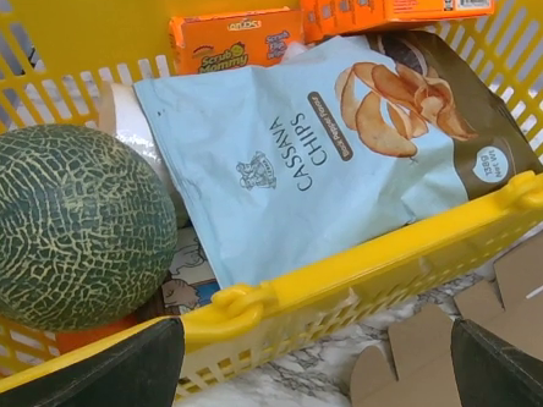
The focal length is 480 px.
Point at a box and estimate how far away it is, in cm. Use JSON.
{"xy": [214, 42], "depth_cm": 38.3}
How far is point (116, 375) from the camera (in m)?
0.10
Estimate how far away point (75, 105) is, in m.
0.40
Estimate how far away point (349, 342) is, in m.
0.44
